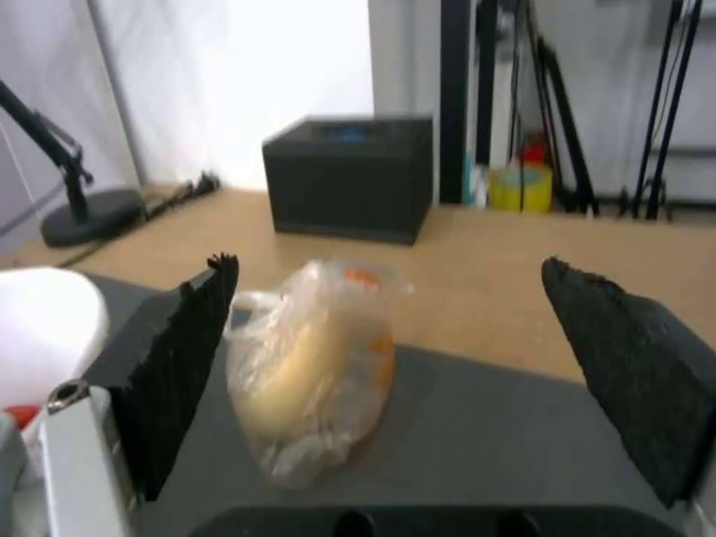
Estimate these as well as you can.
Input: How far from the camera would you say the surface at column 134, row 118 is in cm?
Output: about 73.2 cm
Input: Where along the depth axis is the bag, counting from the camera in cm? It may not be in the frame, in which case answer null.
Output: about 22.1 cm
